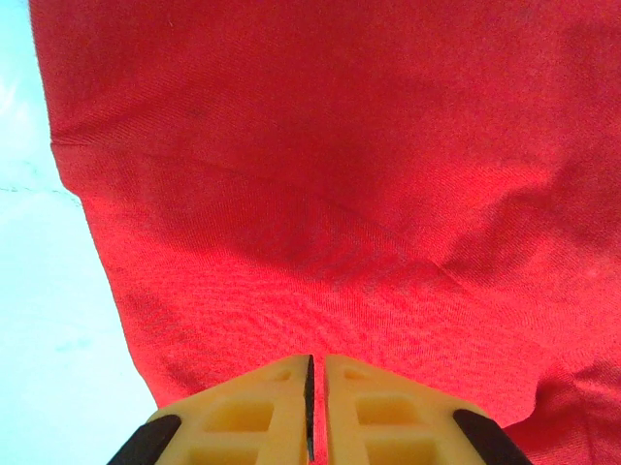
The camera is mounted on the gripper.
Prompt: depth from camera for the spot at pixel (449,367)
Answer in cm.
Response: 12.2 centimetres.

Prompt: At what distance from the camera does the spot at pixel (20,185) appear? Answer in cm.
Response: 9.7 centimetres.

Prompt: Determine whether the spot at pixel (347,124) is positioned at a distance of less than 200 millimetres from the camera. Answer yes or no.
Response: Yes.

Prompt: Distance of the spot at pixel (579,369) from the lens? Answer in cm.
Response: 12.3 centimetres.

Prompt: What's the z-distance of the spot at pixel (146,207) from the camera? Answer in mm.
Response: 97 millimetres.

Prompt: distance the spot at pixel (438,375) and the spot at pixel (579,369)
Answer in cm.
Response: 4.7 centimetres.

